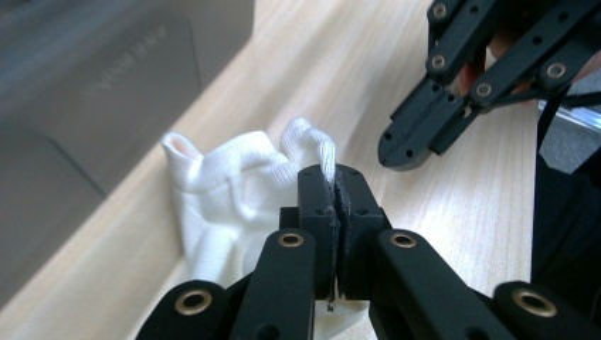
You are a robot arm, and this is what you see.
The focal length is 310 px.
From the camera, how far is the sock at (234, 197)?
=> around 0.120 metres
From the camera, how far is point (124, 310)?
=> around 0.122 metres
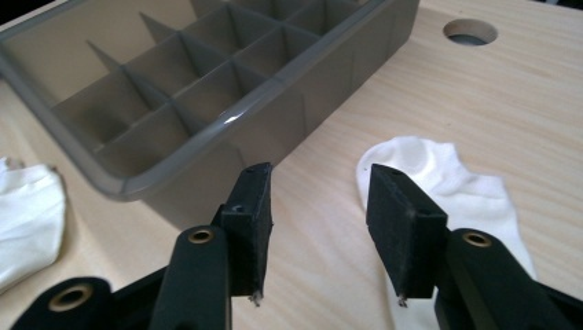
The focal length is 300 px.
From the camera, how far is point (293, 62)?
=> around 0.172 metres
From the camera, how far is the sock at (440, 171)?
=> around 0.200 metres
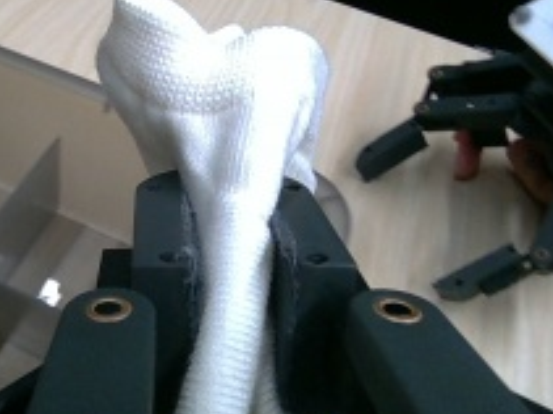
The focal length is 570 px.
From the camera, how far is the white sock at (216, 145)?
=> around 0.096 metres
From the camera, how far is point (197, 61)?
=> around 0.096 metres
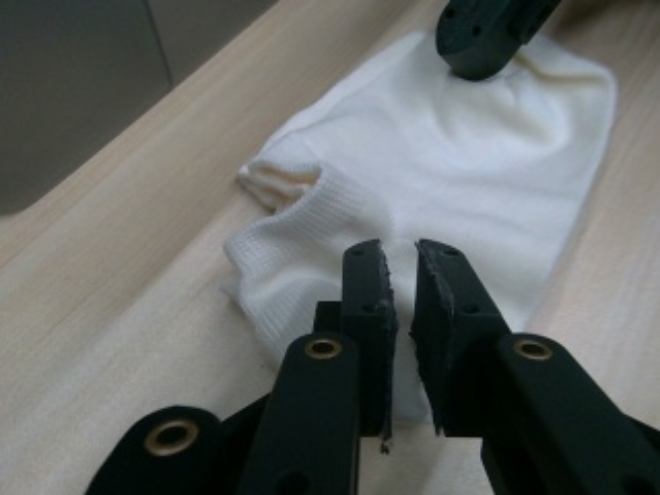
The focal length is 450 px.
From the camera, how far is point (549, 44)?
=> around 0.172 metres
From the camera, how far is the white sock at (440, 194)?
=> around 0.126 metres
